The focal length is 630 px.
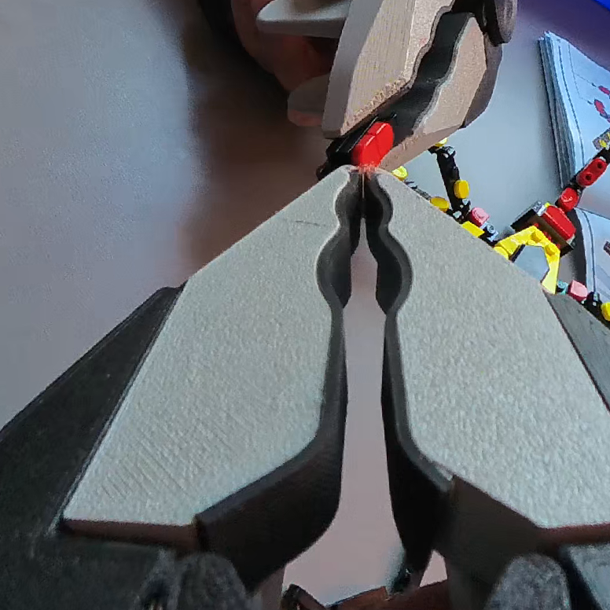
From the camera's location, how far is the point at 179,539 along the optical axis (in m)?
0.068

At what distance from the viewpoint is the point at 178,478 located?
0.073 m

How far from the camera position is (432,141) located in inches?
7.08

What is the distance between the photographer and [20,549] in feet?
0.223

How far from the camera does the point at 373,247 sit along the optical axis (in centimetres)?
12.3

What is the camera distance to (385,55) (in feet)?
0.503

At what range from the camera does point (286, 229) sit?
0.362 ft

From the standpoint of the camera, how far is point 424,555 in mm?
192

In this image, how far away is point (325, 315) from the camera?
92 millimetres
